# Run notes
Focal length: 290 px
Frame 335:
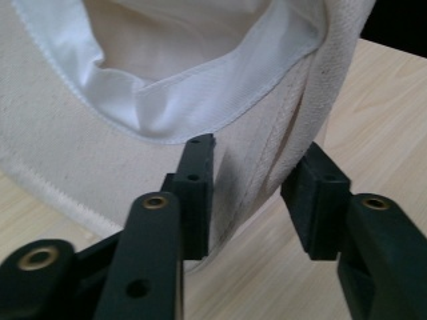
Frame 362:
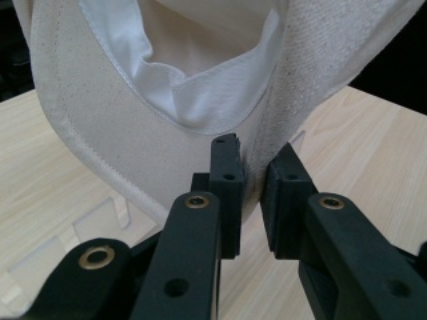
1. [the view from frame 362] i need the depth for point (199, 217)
Looking through the camera, point (199, 217) is about 69 mm away.
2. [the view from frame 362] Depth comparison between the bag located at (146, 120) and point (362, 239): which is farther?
Comparing point (362, 239) and the bag located at (146, 120), the more distant object is the bag located at (146, 120).
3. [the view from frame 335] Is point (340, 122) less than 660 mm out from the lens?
Yep
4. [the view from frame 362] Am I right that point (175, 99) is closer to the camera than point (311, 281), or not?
Nope
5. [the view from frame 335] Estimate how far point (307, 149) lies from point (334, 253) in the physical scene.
A string stretched from point (334, 253) to point (307, 149) would measure 33 mm.
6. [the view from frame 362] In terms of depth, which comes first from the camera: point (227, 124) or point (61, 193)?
Between point (227, 124) and point (61, 193), the one more in the foreground is point (227, 124).
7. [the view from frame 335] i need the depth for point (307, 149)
The depth of point (307, 149) is 93 mm.
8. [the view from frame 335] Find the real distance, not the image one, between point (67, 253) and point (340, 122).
Taking depth into account, point (67, 253) and point (340, 122) are 303 mm apart.
